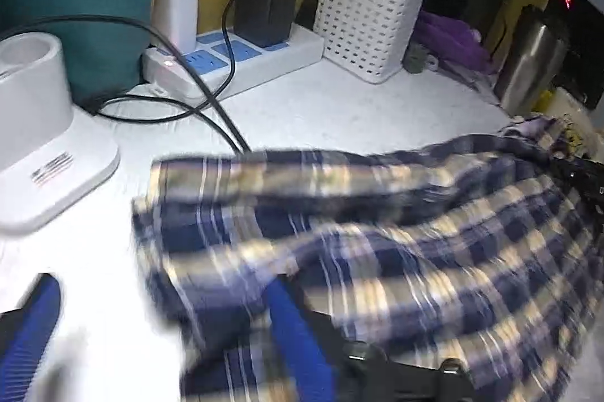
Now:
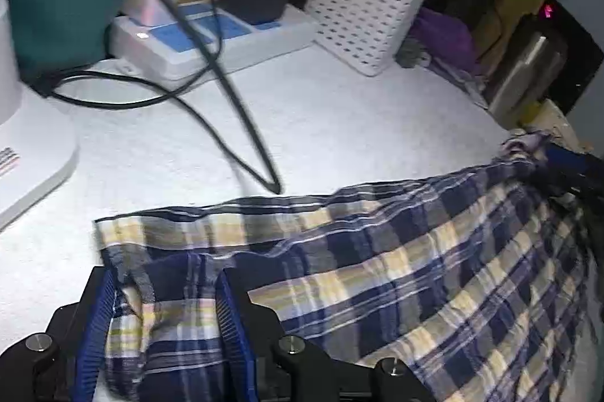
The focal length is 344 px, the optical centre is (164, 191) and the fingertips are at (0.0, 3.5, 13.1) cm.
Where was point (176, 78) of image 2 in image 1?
[198, 97]
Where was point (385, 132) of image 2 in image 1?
[393, 133]
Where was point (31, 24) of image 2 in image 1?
[79, 58]
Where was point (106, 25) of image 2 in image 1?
[139, 56]
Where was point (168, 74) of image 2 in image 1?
[191, 93]
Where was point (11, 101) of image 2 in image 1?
[66, 118]
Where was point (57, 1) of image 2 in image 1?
[99, 39]
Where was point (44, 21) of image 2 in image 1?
[89, 55]
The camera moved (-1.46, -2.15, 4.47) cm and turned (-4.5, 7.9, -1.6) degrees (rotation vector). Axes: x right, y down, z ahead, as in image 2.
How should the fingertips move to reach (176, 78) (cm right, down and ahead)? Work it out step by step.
In image 1: (198, 97)
Lens distortion: small
Corrected for the turn = (198, 97) rotated by (4.5, -7.9, 1.6) degrees = (154, 68)
Disparity in x = 154 − 176 = -22 px
Pixels from centre = 154 − 164 = -10 px
Depth = (focal length × move right − pixels from centre × move ahead) ÷ disparity = (344 × (-1.46) − (-10) × 4.47) ÷ (-22) = (-502.24 − (-44.7)) ÷ (-22) = -457.54 ÷ (-22) = 20.8 cm
Right of the camera ≈ 0.8 cm
Down from the camera ≈ -7.1 cm
Offset = (right, down, depth) − fingertips = (0.8, -7.1, 20.8) − (0.0, 3.5, 13.1) = (0.8, -10.6, 7.7) cm
Between the fingers? no
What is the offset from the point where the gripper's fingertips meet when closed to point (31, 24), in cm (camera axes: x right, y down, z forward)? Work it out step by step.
In image 1: (79, 58)
Lens distortion: too large to triangulate
Estimated depth ≈ 18.3 cm
Right of the camera ≈ -8.2 cm
Down from the camera ≈ -10.3 cm
Offset = (right, down, depth) − fingertips = (-8.2, -10.3, 18.3) − (0.0, 3.5, 13.1) = (-8.2, -13.8, 5.2) cm
Between the fingers? no
